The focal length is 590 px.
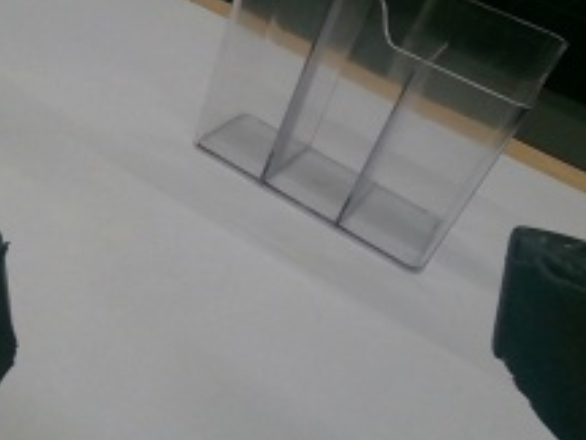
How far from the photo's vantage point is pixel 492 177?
390 mm

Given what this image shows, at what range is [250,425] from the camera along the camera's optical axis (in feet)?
0.594

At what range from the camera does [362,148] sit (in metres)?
0.259

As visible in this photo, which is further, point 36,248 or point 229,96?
point 229,96

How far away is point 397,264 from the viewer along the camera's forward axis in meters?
0.278

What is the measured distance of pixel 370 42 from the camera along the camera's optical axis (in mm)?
238

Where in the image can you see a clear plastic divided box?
(373,99)

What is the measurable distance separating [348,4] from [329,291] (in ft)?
0.374

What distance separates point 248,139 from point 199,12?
0.222m

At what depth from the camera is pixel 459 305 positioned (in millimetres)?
270

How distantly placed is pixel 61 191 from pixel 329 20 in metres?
0.129

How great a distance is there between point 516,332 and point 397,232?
0.577 ft

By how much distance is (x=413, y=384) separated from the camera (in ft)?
0.728

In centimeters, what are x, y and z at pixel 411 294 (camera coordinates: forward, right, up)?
(26.4, 4.9, -3.2)

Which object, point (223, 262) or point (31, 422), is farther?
point (223, 262)

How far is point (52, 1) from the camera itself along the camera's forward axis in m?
0.379

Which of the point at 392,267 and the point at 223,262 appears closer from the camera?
the point at 223,262

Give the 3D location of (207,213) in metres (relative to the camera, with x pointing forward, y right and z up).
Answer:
(0.258, -0.038, 0.003)
